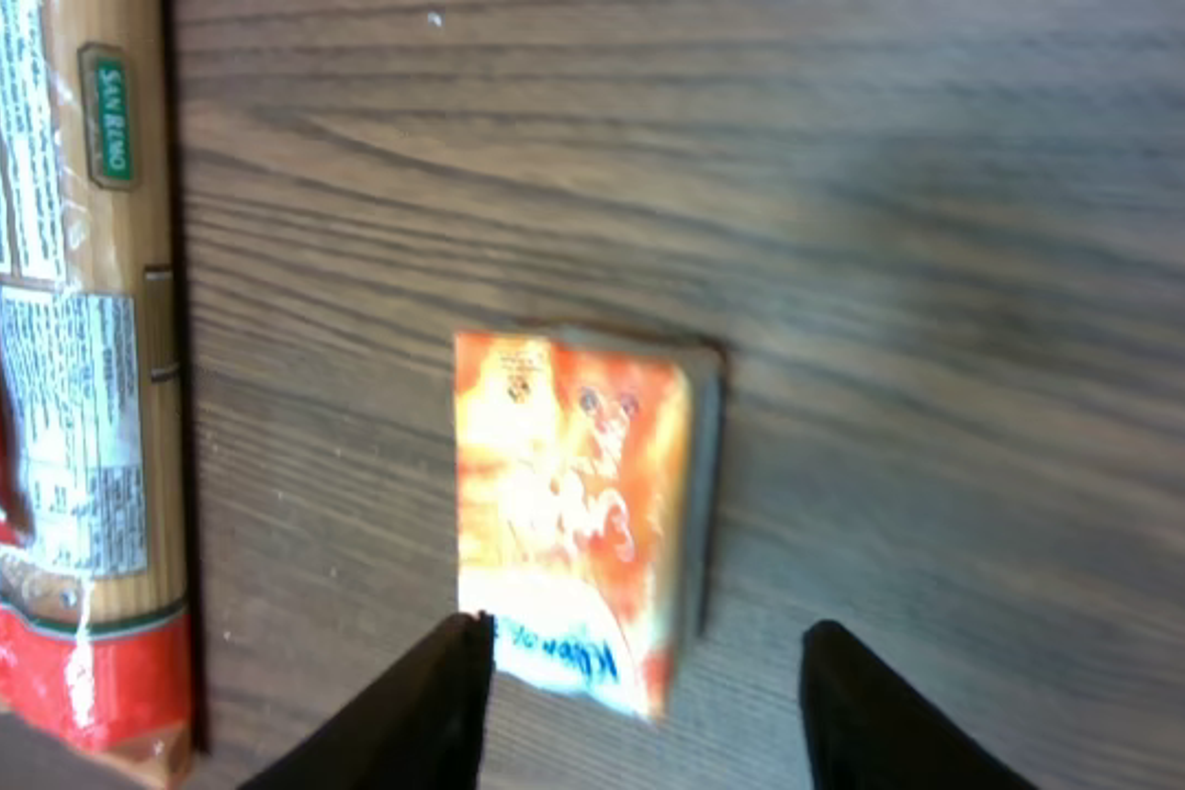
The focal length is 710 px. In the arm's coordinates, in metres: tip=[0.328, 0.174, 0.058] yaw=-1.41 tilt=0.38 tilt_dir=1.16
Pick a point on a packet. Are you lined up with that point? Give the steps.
Packet: pixel (584, 404)
Where the gripper would land: (746, 489)
Gap right in the image ≈ -0.026 m
Gap up in the image ≈ 0.022 m
Image right, in the arm's axes = (cos(yaw), sin(yaw)) = (cos(-1.41), sin(-1.41)) = (0.160, -0.987)
Image up, in the arm's axes = (-sin(yaw), cos(yaw)) = (0.987, 0.160)
Move = gap right × image right + gap up × image up = -0.026 × (0.160, -0.987) + 0.022 × (0.987, 0.160) = (0.018, 0.029) m
Target = tip + move = (0.328, 0.174) + (0.018, 0.029) = (0.346, 0.203) m
Distance to move = √(0.018² + 0.029²) = 0.034 m
Lined up (within 0.02 m)? 0.034 ≥ 0.02, so no
